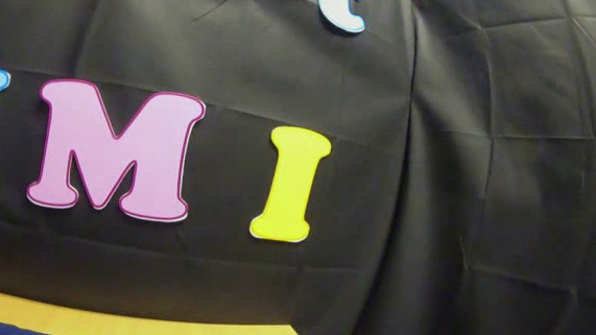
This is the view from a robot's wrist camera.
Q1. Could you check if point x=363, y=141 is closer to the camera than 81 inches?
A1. Yes.

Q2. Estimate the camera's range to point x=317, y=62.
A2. Approx. 32.6 inches.

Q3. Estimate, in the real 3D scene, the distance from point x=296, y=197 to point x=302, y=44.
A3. Approx. 17.2 inches.

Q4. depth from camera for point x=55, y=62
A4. Approx. 21.3 inches.

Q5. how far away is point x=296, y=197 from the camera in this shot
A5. Approx. 30.9 inches.

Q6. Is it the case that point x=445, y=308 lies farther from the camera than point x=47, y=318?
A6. Yes.

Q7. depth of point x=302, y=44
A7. Approx. 31.9 inches.

